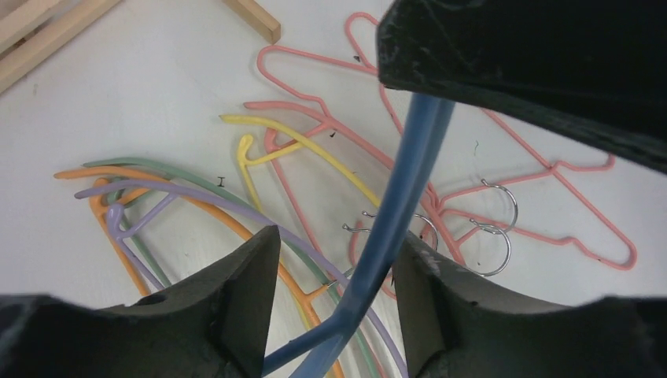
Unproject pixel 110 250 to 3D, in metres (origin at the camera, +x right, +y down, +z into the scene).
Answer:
(-0.196, 0.051, 0.289)

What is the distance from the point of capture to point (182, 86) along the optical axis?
32.1cm

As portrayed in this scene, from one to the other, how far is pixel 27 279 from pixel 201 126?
18.8 cm

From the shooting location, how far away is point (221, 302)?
0.250 feet

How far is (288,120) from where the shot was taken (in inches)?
12.96

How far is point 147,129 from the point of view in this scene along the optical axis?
310mm

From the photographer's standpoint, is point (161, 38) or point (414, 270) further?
point (161, 38)

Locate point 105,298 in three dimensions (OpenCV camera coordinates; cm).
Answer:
(-19.6, 9.1, 28.2)

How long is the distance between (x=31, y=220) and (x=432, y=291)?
34.6 centimetres

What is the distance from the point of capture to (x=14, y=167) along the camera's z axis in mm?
288

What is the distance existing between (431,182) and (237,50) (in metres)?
0.23

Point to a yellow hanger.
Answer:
(317, 149)

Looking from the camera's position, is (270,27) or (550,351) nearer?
(550,351)

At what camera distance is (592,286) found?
35.0 cm

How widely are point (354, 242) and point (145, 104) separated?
23.3cm

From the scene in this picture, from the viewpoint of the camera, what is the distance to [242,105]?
326mm

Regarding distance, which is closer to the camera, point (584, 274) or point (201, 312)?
point (201, 312)

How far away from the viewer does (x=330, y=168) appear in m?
0.33
